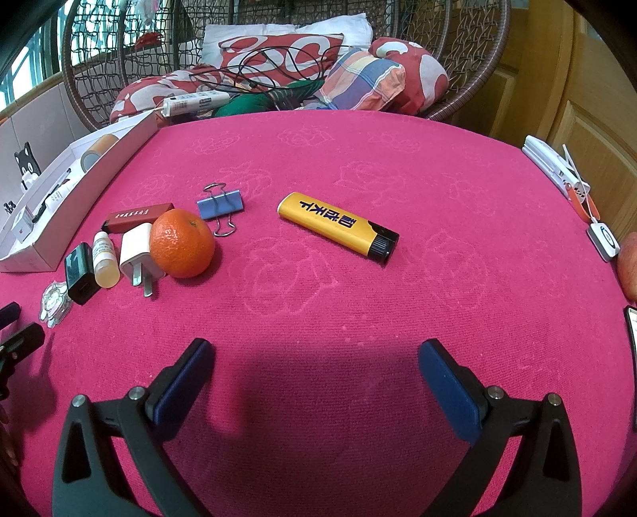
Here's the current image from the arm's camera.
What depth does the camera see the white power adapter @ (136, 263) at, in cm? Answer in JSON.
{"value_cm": 11.7}
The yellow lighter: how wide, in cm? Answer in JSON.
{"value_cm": 2.1}
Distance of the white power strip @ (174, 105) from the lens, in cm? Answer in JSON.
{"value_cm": 30.3}
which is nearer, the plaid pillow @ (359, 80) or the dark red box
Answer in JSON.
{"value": "dark red box"}
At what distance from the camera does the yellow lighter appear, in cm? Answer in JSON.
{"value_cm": 13.7}
